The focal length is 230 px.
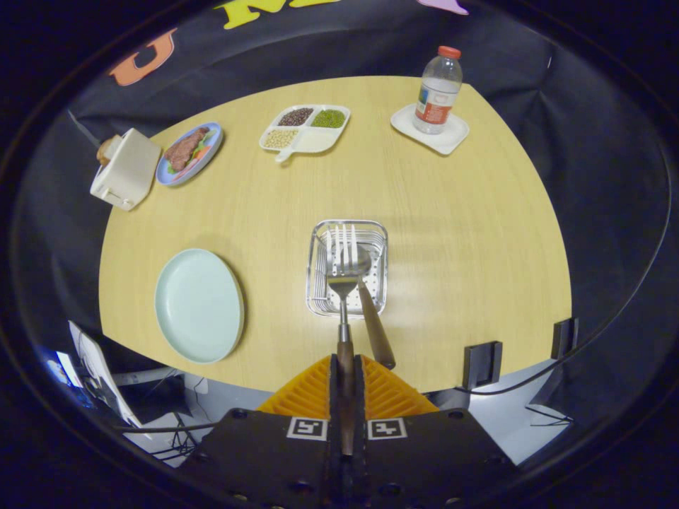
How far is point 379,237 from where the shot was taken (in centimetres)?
29.1

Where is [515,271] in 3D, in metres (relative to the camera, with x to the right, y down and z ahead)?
(0.273, 0.028, 0.276)

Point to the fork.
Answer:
[343, 283]

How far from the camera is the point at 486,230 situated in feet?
0.99

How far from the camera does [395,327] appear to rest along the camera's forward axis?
0.921ft

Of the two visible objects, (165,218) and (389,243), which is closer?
(389,243)

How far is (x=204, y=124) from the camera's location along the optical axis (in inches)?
16.74

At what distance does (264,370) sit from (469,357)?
0.963ft

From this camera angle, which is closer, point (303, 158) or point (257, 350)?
point (257, 350)

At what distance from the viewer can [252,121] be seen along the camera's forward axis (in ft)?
1.44

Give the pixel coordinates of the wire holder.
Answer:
(321, 244)

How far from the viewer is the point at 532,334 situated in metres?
0.24

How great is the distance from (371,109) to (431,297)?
443 mm

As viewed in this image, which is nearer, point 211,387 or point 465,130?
point 465,130

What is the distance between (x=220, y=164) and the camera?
41.1 centimetres

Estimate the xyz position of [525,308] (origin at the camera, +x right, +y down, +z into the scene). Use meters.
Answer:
(0.285, 0.096, 0.255)

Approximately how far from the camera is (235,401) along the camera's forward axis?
101.2cm

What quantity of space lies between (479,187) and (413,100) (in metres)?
0.29

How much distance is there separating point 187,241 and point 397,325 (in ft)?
1.33
